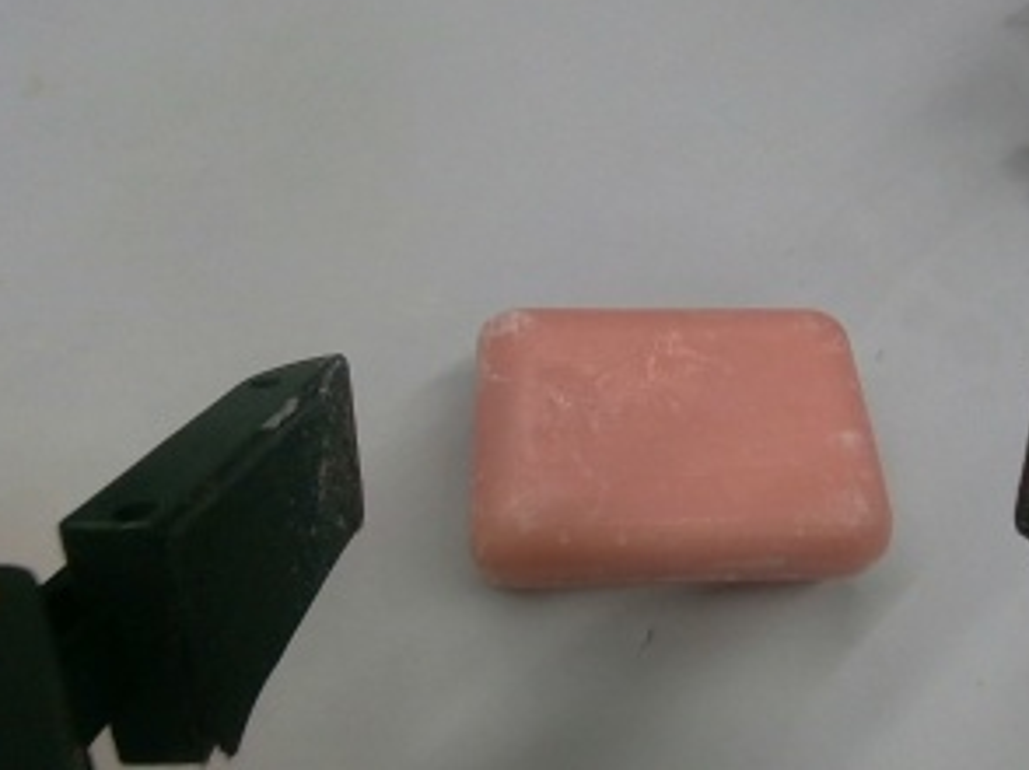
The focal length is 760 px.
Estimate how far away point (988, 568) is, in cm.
16.0
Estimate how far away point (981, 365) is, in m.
0.19
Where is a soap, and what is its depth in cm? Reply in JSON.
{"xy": [677, 463], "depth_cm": 13.6}
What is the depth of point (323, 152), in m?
0.21
